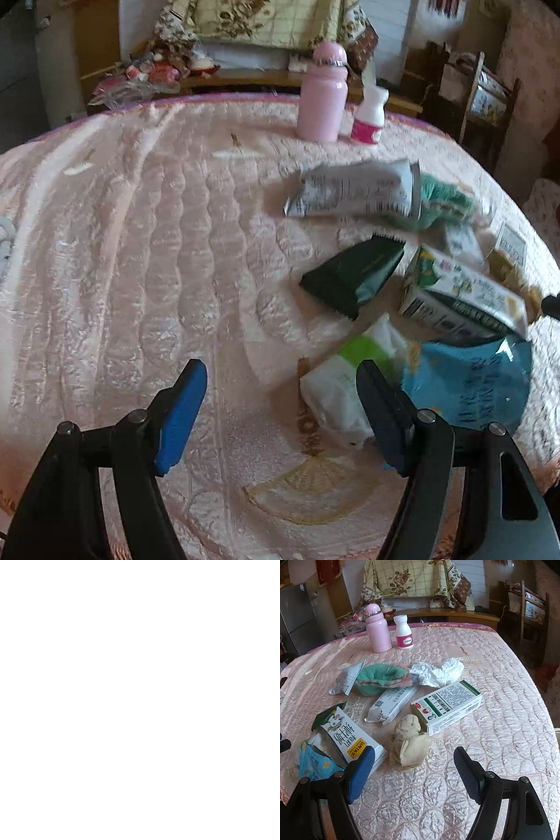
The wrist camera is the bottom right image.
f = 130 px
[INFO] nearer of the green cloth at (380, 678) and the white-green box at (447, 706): The white-green box
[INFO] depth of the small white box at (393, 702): 21.0 centimetres
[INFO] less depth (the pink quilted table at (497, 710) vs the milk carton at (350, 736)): The milk carton
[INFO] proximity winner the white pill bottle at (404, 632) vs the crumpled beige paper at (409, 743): The crumpled beige paper
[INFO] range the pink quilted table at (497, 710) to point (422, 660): 21.9 centimetres
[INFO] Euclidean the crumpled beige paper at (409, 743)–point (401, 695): 10.0 centimetres
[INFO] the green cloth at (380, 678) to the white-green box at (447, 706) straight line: 12.7 centimetres
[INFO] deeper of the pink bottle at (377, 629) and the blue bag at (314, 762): The pink bottle
